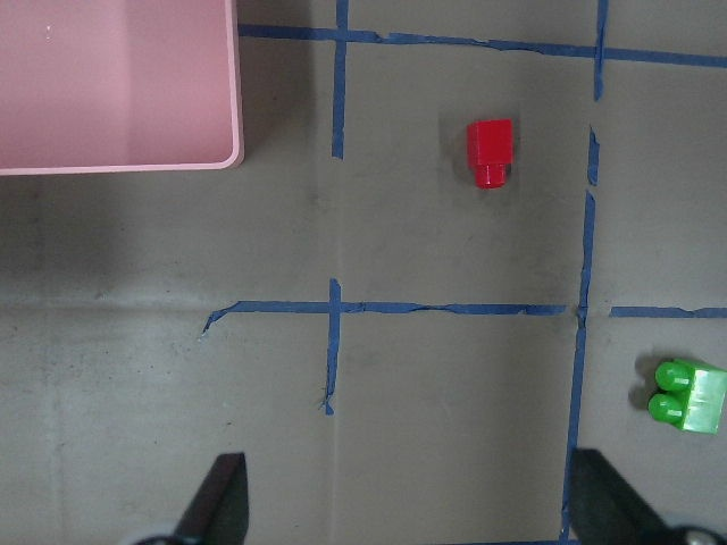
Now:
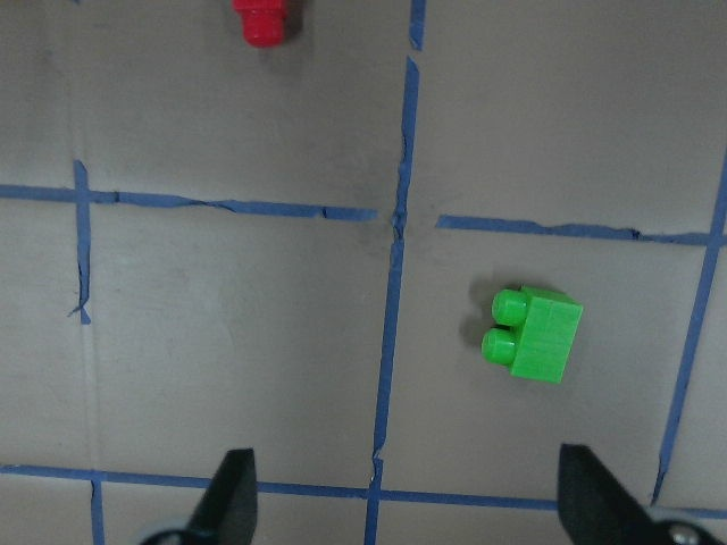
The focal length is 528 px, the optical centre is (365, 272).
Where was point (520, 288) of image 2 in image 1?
[674, 361]
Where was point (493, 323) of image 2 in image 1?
[656, 389]
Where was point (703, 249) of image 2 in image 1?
out of view
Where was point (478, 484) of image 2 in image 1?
hidden
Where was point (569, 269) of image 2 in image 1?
[707, 344]
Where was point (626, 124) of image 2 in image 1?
out of view
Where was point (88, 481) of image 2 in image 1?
out of view
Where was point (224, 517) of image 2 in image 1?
on the gripper
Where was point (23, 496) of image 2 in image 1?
out of view
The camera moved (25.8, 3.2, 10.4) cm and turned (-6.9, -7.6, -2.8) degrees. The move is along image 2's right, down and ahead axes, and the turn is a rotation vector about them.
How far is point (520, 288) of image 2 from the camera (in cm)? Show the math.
Match in image 1: (674, 361)
Lens distortion: small
With the camera's turn undone = (674, 361) rotated by (6.9, 7.6, 2.8) degrees = (767, 320)
Shift in x = 767 - 520 = 247 px
Pixels from centre = 767 - 365 = 402 px
Depth = (focal length × move right - pixels from centre × move ahead) / shift = (528 × 25.8 - 402 × 10.4) / 247 = (13622.4 - 4180.8) / 247 = 9441.6 / 247 = 38.2 cm
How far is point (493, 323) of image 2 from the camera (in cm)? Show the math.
Match in image 1: (656, 389)
Lens distortion: small
With the camera's turn undone = (656, 389) rotated by (6.9, 7.6, 2.8) degrees = (742, 347)
Shift in x = 742 - 493 = 249 px
Pixels from centre = 742 - 365 = 377 px
Depth = (focal length × move right - pixels from centre × move ahead) / shift = (528 × 25.8 - 377 × 10.4) / 249 = (13622.4 - 3920.8) / 249 = 9701.6 / 249 = 39.0 cm
